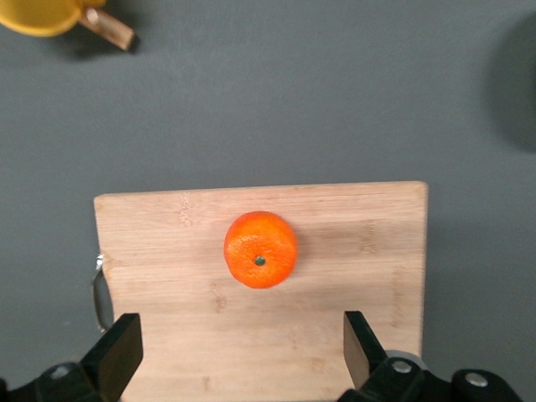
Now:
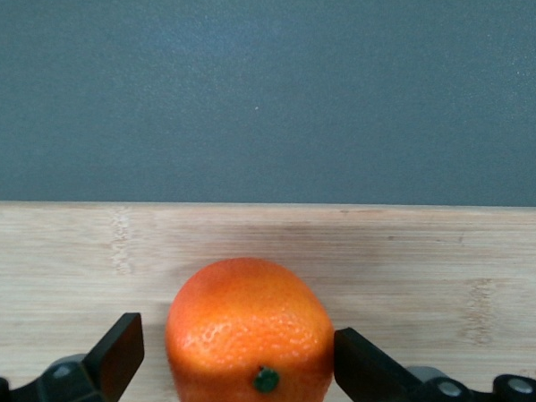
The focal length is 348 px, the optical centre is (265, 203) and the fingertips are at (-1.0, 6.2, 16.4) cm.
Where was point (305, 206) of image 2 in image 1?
[276, 187]
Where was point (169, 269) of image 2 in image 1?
[209, 222]
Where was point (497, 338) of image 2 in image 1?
[380, 250]
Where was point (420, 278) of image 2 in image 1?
[337, 221]
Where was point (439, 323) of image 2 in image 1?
[349, 244]
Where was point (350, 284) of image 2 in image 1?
[301, 225]
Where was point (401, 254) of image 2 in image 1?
[327, 209]
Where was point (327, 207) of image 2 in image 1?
[287, 187]
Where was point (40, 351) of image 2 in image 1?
[146, 268]
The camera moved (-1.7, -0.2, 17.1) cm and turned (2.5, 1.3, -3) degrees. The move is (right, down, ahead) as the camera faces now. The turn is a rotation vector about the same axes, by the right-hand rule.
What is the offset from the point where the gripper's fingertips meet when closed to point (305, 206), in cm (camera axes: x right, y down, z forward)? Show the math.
Same point in image 1: (276, 187)
Lens distortion: small, but the point shifts too little to triangulate reliably
Depth by eye ~ 17.7 cm
Right of the camera = (x - centre x) * depth / focal length = (305 - 265) * 17.7 / 348 = 2.0 cm
Down from the camera = (y - centre y) * depth / focal length = (206 - 203) * 17.7 / 348 = 0.2 cm
Offset = (right, down, depth) - fingertips = (2.0, 0.2, 17.7) - (-1.0, 6.2, 16.4) = (3.0, -6.0, 1.3) cm
Between the fingers? no
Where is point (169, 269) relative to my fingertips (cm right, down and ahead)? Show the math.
Same point in image 1: (209, 222)
Lens distortion: small
With the camera's turn undone = (209, 222) rotated by (-2.5, -1.3, 3) degrees = (199, 234)
Shift in y = 234 - 269 = -35 px
Pixels from centre = 234 - 203 = 31 px
Depth = (focal length * move down - pixels from centre * move ahead) / shift = (348 * (-0.2) - 31 * 17.1) / (-35) = (-69.6 - 530.1) / (-35) = -599.7 / (-35) = 17.1 cm
Right of the camera = (x - centre x) * depth / focal length = (169 - 265) * 17.1 / 348 = -4.7 cm
Down from the camera = (y - centre y) * depth / focal length = (269 - 203) * 17.1 / 348 = 3.2 cm
Offset = (right, down, depth) - fingertips = (-4.7, 3.2, 17.1) - (-1.0, 6.2, 16.4) = (-3.7, -3.0, 0.7) cm
Between the fingers? no
